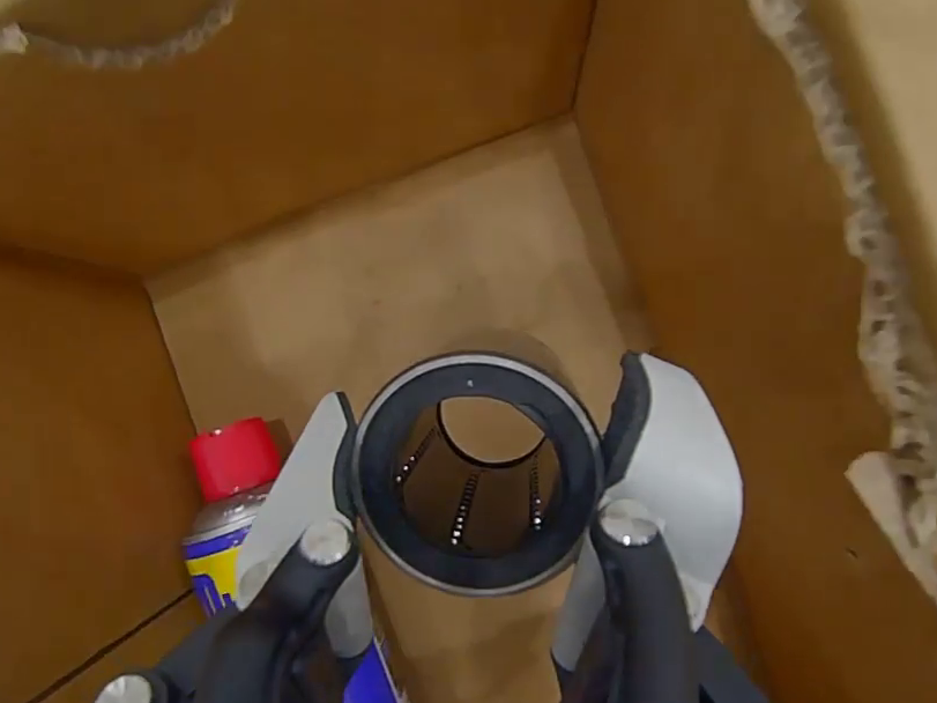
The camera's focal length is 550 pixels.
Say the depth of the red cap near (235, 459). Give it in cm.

21.4cm

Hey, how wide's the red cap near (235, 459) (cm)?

3.2cm

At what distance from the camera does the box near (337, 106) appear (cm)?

17.7cm

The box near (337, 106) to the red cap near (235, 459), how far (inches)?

5.2in

